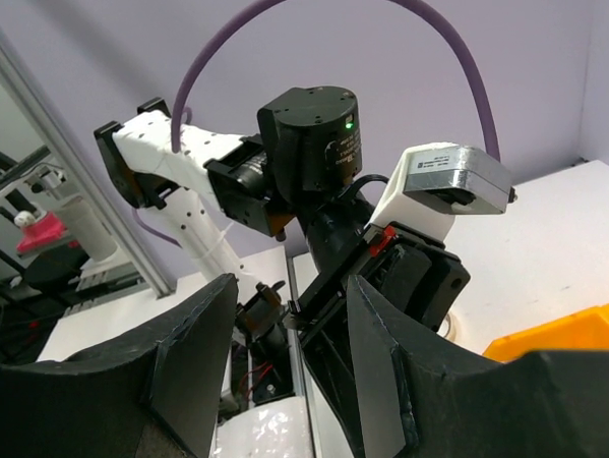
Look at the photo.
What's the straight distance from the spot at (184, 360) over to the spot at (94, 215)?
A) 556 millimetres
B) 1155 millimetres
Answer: B) 1155 millimetres
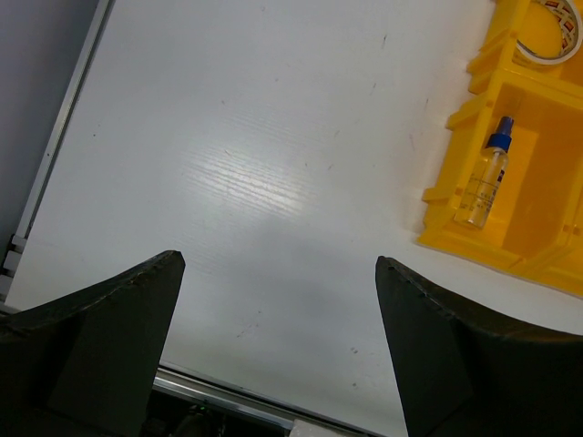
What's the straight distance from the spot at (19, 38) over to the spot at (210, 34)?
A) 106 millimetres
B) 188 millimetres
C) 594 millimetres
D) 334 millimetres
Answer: B) 188 millimetres
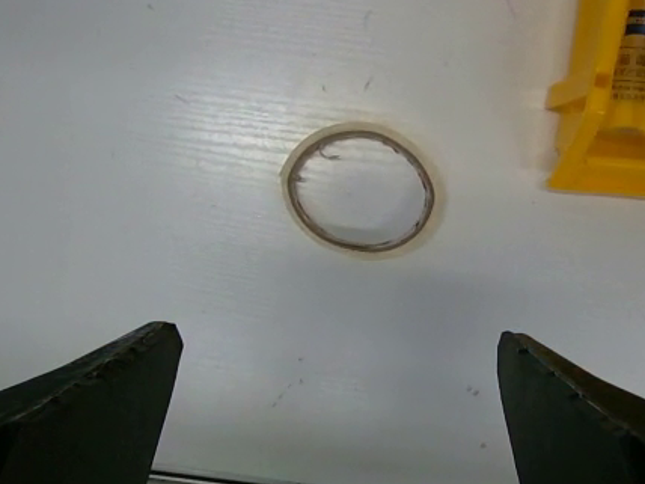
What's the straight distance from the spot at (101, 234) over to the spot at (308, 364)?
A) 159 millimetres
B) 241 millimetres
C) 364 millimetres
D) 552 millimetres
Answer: A) 159 millimetres
